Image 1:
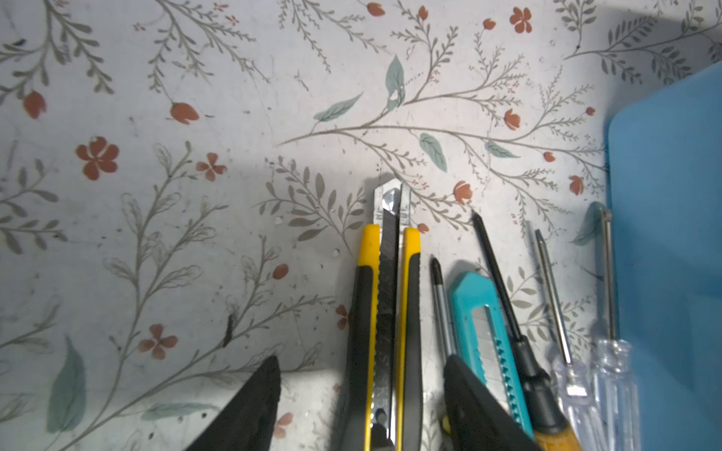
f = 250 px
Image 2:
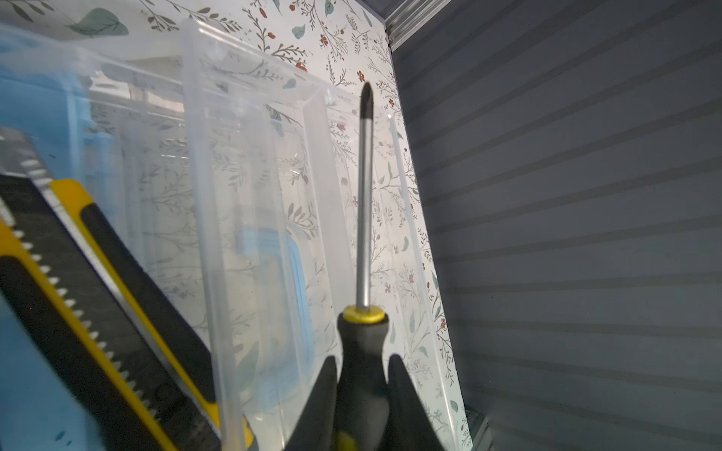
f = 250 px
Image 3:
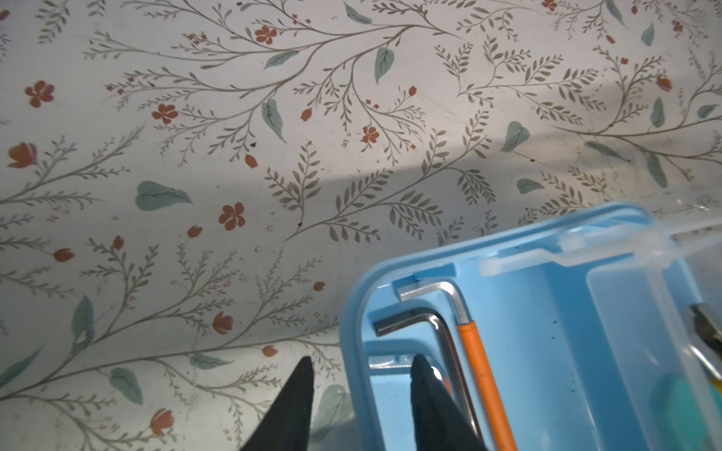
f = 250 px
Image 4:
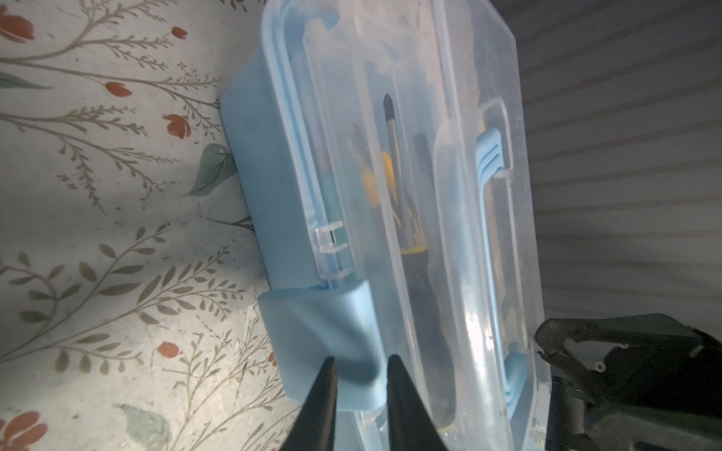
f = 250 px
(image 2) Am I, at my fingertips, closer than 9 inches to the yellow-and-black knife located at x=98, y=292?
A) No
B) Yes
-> B
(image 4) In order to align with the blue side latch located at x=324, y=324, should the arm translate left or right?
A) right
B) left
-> B
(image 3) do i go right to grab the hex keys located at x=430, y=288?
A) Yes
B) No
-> A
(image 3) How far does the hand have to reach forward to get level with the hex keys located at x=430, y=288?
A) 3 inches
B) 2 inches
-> A
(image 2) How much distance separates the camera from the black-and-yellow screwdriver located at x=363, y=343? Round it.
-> 3 inches.
